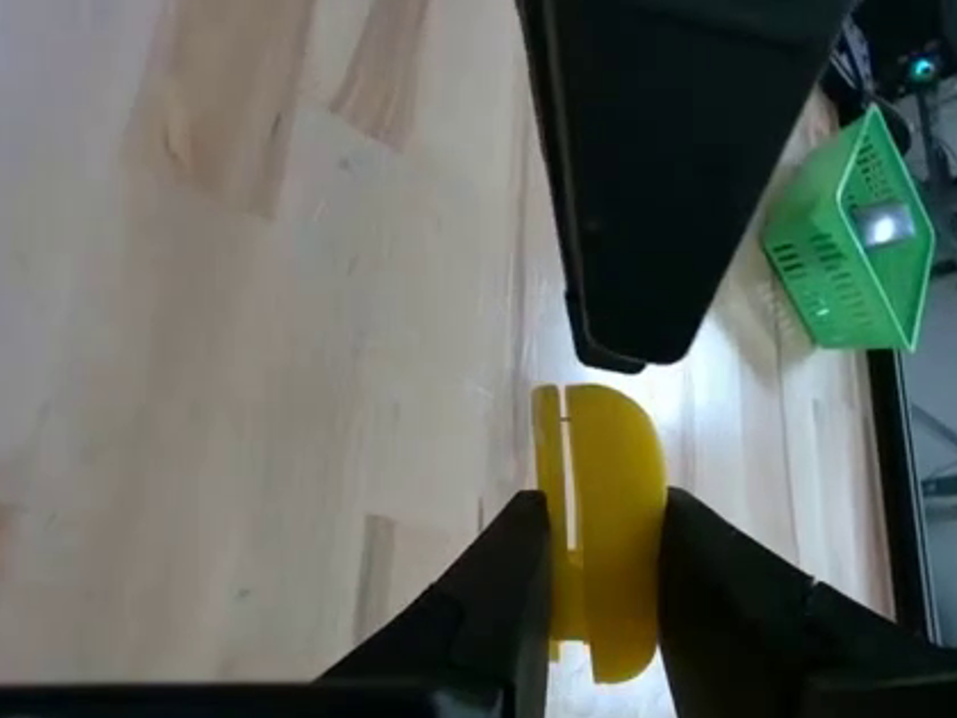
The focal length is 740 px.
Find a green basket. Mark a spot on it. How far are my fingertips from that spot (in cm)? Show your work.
Where the fingertips would meet: pixel (614, 528), depth ≈ 10.9 cm
Green basket: pixel (853, 283), depth ≈ 43.3 cm
Ahead = object depth − fingertip depth = 43.3 − 10.9 = 32.4 cm
Right of the fingertips ≈ 17.1 cm
Down from the fingertips ≈ -8.8 cm
Distance = √(ahead² + right² + down²) = √(32.4² + 17.1² + (-8.8)²) = 37.7 cm
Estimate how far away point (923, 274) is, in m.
0.493
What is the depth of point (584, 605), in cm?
9.4
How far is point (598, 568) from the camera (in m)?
0.094
